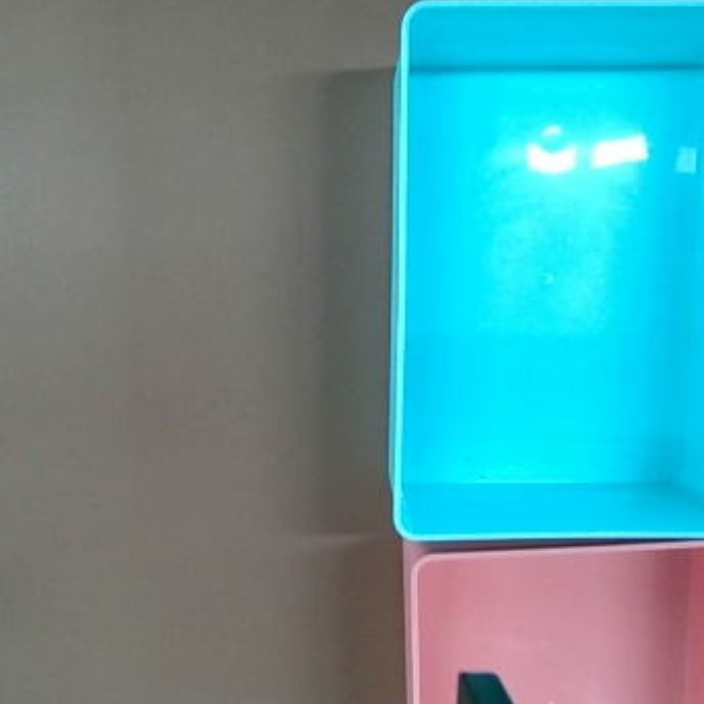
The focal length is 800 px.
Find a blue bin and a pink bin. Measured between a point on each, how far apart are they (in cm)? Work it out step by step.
Blue bin: at (602, 154), depth ≈ 55.9 cm
Pink bin: at (635, 655), depth ≈ 61.1 cm
Offset in the image plane ≈ 37.6 cm
Depth offset = 61.1 − 55.9 = 5.2 cm
Total distance = √(offset in the image plane² + depth offset²) = √(37.6² + 5.2²) = 38.0 cm
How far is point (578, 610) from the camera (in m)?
0.606
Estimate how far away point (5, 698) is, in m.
0.621
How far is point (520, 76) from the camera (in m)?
0.552
